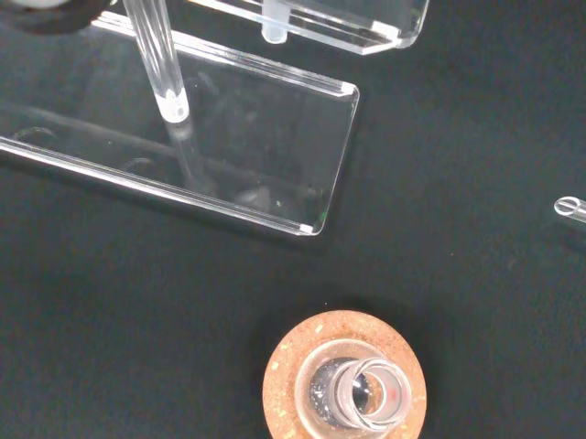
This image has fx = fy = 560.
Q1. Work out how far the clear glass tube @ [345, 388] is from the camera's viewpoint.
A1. 0.211 metres

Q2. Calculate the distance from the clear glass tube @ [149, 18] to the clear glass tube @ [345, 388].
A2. 0.165 metres

